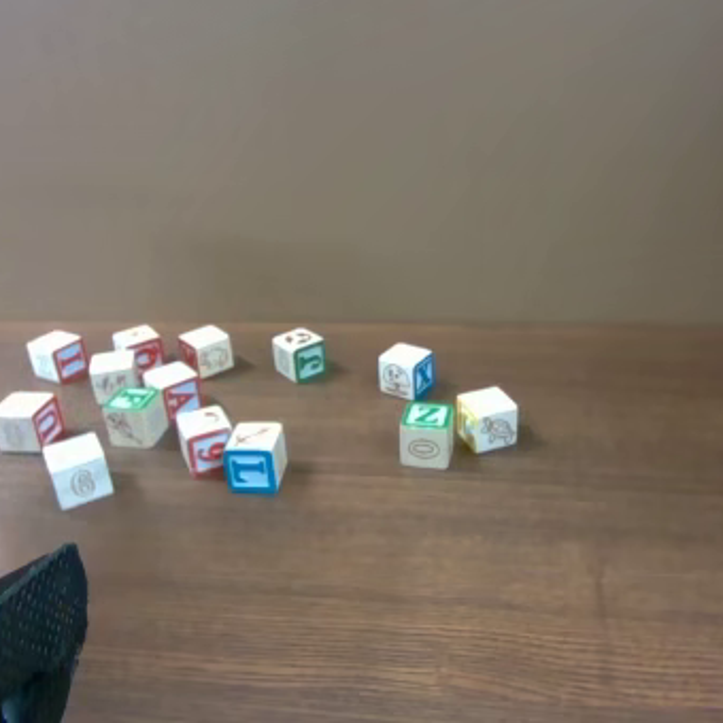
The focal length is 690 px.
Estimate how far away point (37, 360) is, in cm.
54.7
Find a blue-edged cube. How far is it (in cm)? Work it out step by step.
Pixel: (254, 449)
Endpoints: (255, 424), (255, 492)
Apparent size = 492 - 424 = 68 px
Physical size ≈ 4.1 cm
Distance = focal length × physical size / apparent size = 690 × 4.1 / 68 = 41.6 cm
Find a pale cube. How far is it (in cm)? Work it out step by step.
Pixel: (75, 458)
Endpoints: (68, 439), (88, 499)
Apparent size = √((88 - 68)² + (499 - 439)²) = 63 px
Physical size ≈ 3.8 cm
Distance = focal length × physical size / apparent size = 690 × 3.8 / 63 = 41.6 cm
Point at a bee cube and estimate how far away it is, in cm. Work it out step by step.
Pixel: (137, 413)
Endpoints: (129, 387), (142, 448)
Apparent size = √((142 - 129)² + (448 - 387)²) = 62 px
Physical size ≈ 4.2 cm
Distance = focal length × physical size / apparent size = 690 × 4.2 / 62 = 46.7 cm
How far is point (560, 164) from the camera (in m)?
0.57
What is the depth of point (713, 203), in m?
0.58
